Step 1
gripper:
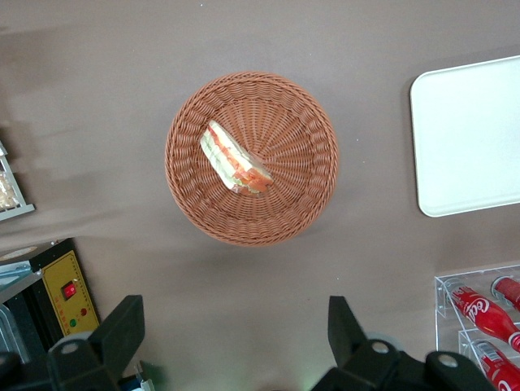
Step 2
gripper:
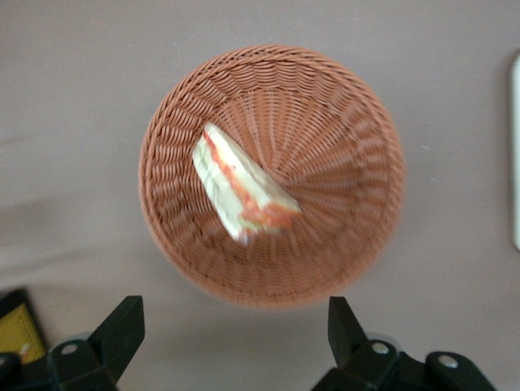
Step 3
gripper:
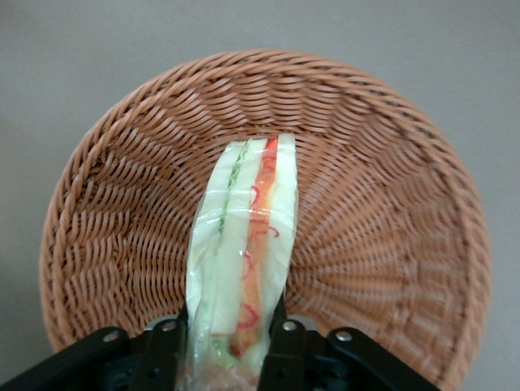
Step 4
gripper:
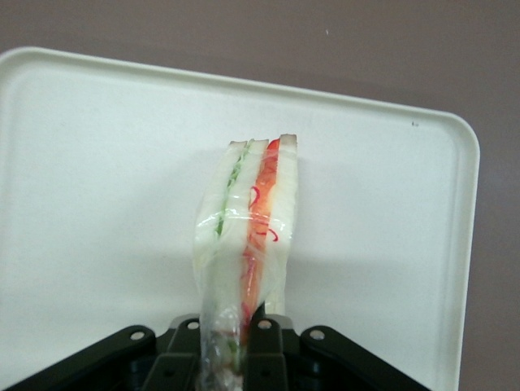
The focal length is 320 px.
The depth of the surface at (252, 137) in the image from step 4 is 0.248 metres.
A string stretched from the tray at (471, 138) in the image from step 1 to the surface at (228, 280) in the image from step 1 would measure 0.536 metres.
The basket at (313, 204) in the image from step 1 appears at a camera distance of 0.557 metres.
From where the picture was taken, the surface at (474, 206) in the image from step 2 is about 0.403 metres away.
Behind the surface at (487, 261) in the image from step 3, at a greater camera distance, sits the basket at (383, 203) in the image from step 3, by 0.043 metres.
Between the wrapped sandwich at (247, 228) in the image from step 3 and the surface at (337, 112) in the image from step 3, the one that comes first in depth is the wrapped sandwich at (247, 228) in the image from step 3.
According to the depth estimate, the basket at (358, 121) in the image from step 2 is 0.355 metres from the camera.
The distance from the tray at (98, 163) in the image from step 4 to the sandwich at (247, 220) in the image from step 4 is 0.151 metres.
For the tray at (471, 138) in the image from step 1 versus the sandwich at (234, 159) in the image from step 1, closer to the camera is the sandwich.
